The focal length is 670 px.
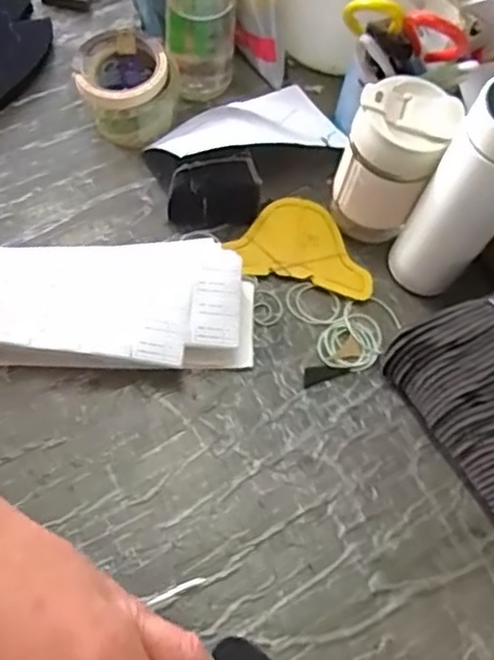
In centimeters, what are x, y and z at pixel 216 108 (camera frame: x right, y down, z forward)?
(-3.3, -24.0, 70.1)

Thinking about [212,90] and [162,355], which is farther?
[212,90]

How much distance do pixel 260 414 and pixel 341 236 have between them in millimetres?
192

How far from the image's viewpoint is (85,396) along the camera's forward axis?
0.579m

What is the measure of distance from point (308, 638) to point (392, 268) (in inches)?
12.31

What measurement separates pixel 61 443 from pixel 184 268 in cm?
17.9

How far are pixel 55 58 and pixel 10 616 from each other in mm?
616

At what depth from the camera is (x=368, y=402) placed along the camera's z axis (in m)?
0.603

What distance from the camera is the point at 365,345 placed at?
0.617m

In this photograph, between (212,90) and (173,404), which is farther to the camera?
(212,90)

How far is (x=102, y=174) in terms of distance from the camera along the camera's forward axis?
2.169ft

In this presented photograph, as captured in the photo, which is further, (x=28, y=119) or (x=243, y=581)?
(x=28, y=119)

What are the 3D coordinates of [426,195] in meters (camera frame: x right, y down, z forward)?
(0.144, -0.111, 0.554)

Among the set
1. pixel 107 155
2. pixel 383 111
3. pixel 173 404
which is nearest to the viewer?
pixel 383 111

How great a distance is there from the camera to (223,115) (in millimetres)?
679

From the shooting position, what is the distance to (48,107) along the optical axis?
695 millimetres

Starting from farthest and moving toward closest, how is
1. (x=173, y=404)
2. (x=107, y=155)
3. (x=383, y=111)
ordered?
(x=107, y=155), (x=173, y=404), (x=383, y=111)

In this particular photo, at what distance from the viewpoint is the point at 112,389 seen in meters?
0.584

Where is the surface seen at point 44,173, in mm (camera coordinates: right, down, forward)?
(-208, -161, 656)

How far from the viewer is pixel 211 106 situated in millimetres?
714

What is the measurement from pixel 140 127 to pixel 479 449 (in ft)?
1.369

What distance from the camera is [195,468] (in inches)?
22.31

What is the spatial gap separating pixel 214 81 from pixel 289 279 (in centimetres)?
24.7
